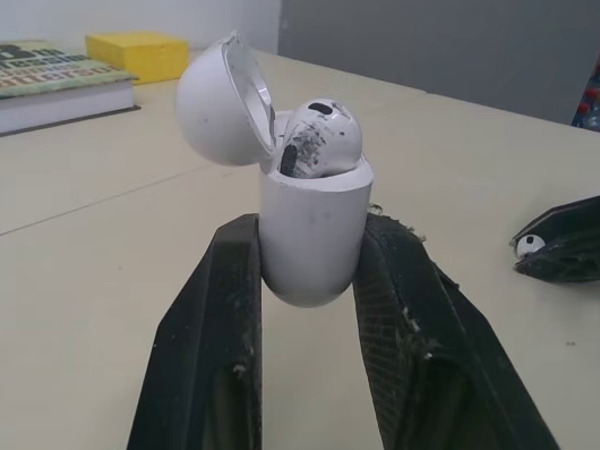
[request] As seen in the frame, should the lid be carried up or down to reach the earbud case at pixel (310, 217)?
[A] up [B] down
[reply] [B] down
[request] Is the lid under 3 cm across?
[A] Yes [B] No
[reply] [A] Yes
